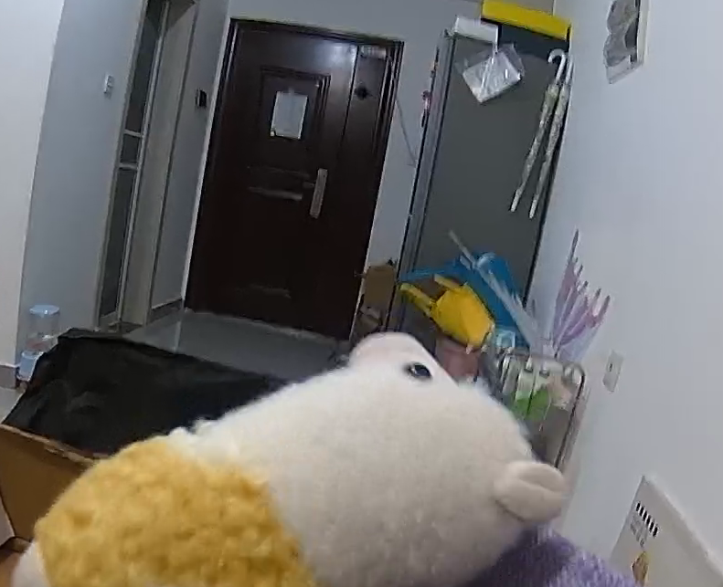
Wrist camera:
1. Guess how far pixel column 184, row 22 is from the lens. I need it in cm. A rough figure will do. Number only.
377
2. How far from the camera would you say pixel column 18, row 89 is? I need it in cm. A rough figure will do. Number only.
237
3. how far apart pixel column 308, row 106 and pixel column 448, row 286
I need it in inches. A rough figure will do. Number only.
95
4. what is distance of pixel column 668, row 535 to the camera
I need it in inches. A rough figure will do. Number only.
43
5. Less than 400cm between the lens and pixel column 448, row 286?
yes
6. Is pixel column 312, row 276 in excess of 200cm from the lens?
yes
